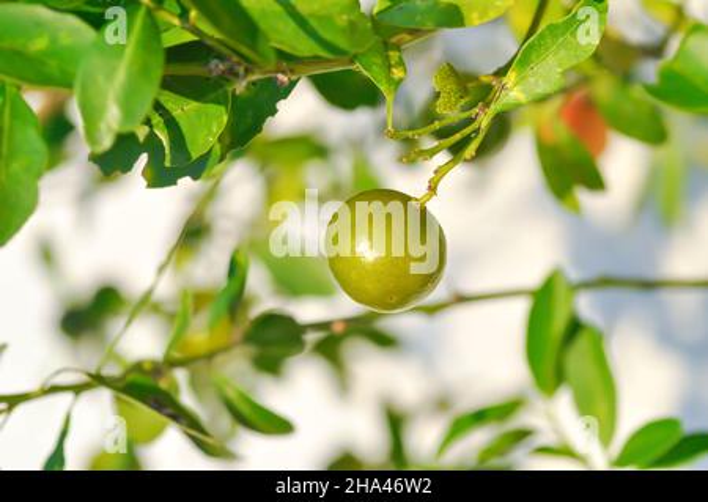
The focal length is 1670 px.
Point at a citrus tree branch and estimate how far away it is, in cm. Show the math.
Pixel: (159, 274)
Edge pixels: (98, 372), (221, 177)
Size in pixels = sqrt((221 - 98)**2 + (372 - 177)**2) = 231 px
Actual size ~ 7.2 cm
Depth = focal length * actual size / size in pixels = 1670 * 7.2 / 231 = 52.1 cm
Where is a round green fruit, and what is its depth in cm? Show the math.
Pixel: (386, 251)
Edge pixels: (343, 203), (427, 295)
Size in pixels = sqrt((427 - 343)**2 + (295 - 203)**2) = 125 px
Actual size ~ 3.3 cm
Depth = focal length * actual size / size in pixels = 1670 * 3.3 / 125 = 44.1 cm
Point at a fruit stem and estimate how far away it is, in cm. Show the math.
Pixel: (430, 126)
Edge pixels: (389, 137), (475, 112)
Size in pixels = sqrt((475 - 389)**2 + (137 - 112)**2) = 90 px
Actual size ~ 2.3 cm
Depth = focal length * actual size / size in pixels = 1670 * 2.3 / 90 = 42.7 cm
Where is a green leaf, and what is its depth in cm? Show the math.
Pixel: (164, 408)
Edge pixels: (90, 375), (233, 455)
Size in pixels = sqrt((233 - 90)**2 + (455 - 375)**2) = 164 px
Actual size ~ 4.9 cm
Depth = focal length * actual size / size in pixels = 1670 * 4.9 / 164 = 49.9 cm
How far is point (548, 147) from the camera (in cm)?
56.9
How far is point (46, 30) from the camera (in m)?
0.382
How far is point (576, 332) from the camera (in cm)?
57.3
